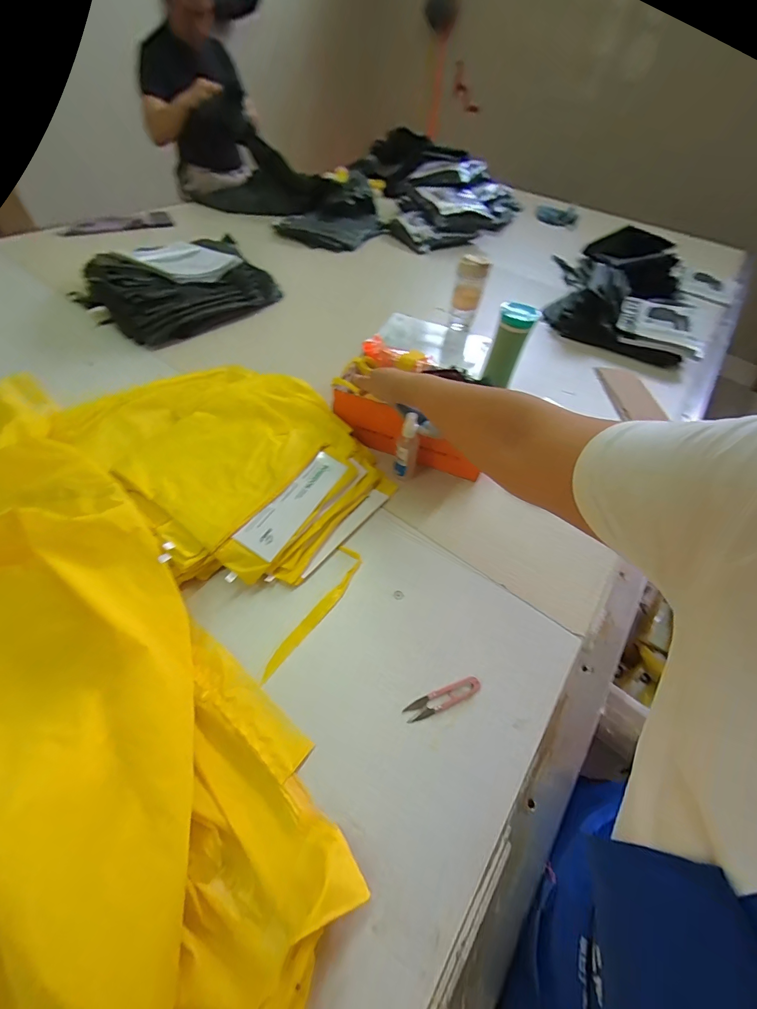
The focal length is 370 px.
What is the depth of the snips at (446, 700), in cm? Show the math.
Edge pixels: (403, 713), (479, 681)
Physical size ≈ 10.5 cm
Apparent size = √((479 − 403)² + (713 − 681)²) = 82 px
Distance from the camera = focal length × physical size ÷ apparent size = 370 × 10.5 ÷ 82 = 47.4 cm
